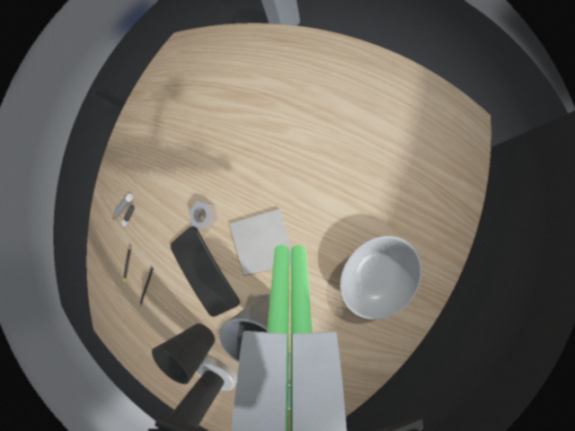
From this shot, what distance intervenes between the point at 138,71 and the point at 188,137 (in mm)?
2320

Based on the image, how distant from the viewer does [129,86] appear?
1252 millimetres

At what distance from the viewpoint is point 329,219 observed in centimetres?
26.0

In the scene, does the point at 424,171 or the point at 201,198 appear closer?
the point at 424,171

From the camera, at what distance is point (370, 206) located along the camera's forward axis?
25.1cm

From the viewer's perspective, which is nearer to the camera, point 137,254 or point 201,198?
point 201,198

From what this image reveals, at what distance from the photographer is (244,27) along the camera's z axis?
0.28 meters

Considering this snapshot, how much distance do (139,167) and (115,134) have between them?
8.10 inches

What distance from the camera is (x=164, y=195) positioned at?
0.31 metres

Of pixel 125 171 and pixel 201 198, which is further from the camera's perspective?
pixel 125 171

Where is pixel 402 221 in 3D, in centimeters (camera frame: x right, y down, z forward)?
(16.6, 0.8, 24.3)

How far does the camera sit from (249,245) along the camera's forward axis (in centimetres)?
27.2

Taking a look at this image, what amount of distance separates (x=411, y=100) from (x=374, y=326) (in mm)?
381

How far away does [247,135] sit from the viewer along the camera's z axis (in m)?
0.28

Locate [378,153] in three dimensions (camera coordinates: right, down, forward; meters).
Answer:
(0.134, -0.092, 0.248)

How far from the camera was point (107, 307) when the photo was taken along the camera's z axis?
36.2cm

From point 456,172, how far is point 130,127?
2.318 feet
